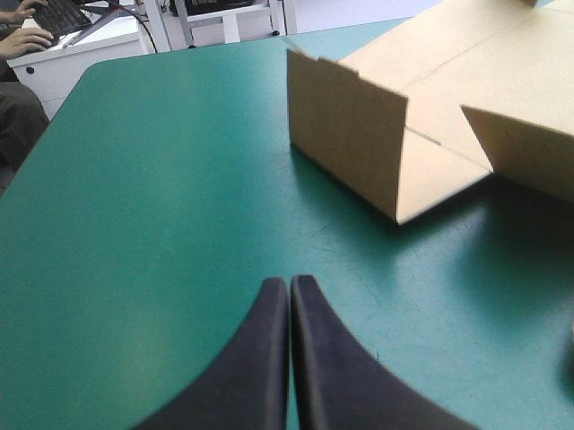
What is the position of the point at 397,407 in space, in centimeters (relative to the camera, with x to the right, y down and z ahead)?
(1.6, 3.0, 6.2)

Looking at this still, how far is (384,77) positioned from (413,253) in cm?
26.4

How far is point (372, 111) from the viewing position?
0.330 metres

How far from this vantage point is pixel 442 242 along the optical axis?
35.2 centimetres

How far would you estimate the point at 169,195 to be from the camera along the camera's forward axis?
43.6 centimetres

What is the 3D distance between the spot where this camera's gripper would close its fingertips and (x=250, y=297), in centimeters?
22.0

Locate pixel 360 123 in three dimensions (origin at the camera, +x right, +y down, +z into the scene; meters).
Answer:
(0.061, -0.055, 0.350)

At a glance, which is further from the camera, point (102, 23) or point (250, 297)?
point (102, 23)

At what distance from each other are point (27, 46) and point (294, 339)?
1.519 m

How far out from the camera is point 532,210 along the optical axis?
36.8cm

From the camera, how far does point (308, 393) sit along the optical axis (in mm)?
70

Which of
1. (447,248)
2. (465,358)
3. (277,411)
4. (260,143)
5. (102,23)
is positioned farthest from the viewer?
(102,23)

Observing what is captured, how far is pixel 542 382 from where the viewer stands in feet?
0.866

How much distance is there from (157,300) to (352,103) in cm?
21.5

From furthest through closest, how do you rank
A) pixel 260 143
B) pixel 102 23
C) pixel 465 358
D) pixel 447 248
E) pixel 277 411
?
1. pixel 102 23
2. pixel 260 143
3. pixel 447 248
4. pixel 465 358
5. pixel 277 411

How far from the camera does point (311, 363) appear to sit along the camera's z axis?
0.252ft

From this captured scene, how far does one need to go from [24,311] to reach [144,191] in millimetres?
149

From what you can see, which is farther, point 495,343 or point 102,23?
point 102,23

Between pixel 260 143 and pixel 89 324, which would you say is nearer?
pixel 89 324

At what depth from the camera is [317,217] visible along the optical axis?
0.390 meters

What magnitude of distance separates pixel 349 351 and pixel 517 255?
304 mm

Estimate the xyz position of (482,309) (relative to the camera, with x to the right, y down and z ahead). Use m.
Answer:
(0.136, 0.080, 0.304)

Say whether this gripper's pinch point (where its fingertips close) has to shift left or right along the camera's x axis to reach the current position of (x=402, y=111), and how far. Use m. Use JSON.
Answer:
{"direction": "right", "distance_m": 0.079}

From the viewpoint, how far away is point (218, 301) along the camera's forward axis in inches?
13.13

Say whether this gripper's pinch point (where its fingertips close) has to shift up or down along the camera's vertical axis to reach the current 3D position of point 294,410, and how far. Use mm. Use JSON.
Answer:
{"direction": "down", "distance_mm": 99}

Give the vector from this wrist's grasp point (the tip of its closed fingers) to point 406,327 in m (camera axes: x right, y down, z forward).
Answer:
(0.082, 0.059, 0.181)

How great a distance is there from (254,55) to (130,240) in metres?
0.375
